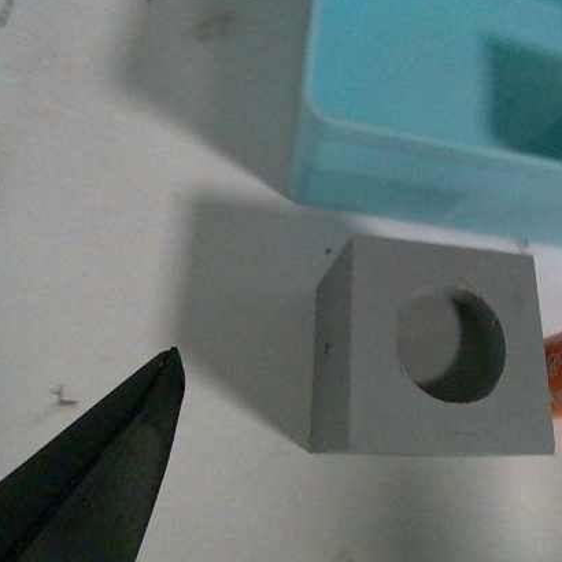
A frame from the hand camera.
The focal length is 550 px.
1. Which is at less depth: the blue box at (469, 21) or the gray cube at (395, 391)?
The gray cube.
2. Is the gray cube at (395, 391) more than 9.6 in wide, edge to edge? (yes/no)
No.
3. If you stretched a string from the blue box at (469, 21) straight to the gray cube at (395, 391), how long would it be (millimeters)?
316 mm.
